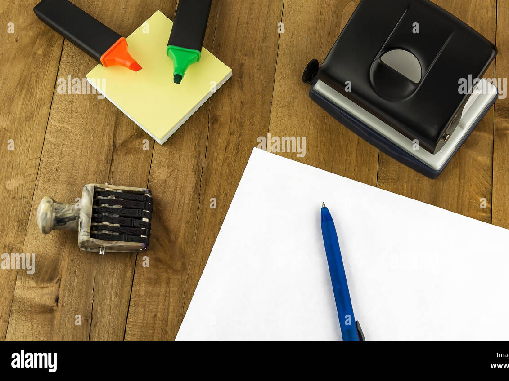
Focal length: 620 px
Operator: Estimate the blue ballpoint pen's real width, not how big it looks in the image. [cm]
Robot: 1.0 cm
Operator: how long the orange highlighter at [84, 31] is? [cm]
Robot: 8.8 cm
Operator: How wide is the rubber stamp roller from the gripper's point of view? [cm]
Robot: 4.7 cm
